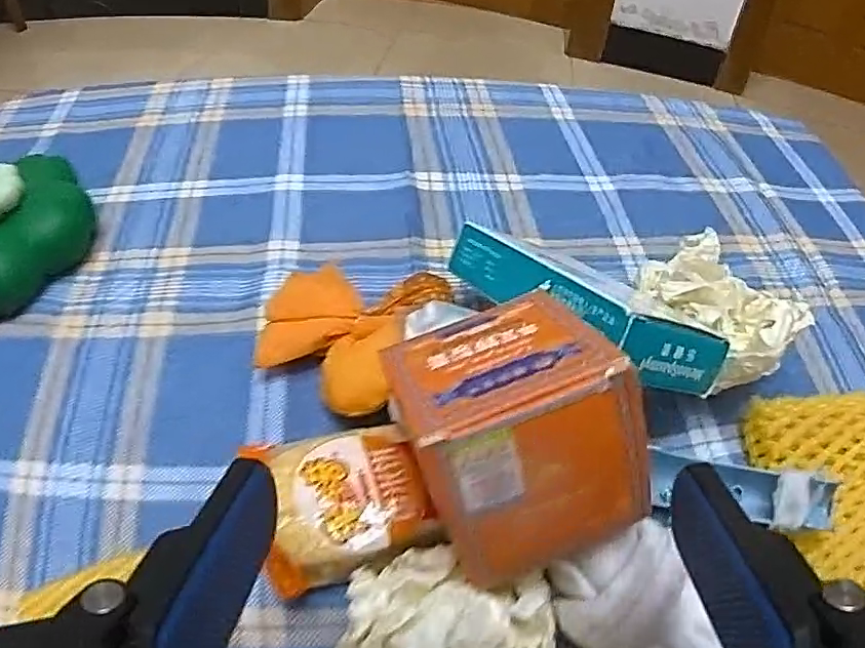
I'm about to grab the orange box at column 521, row 412. How wide is it? No need to be exact.
Answer:
45 mm
Compare the depth of the glossy green flower-shaped toy at column 13, row 228 and the snack bag at column 356, row 504; which is closer to the camera?
Answer:
the snack bag
Estimate the distance from the camera to the orange box at column 521, row 412. No need to be exact.
Answer:
116 mm
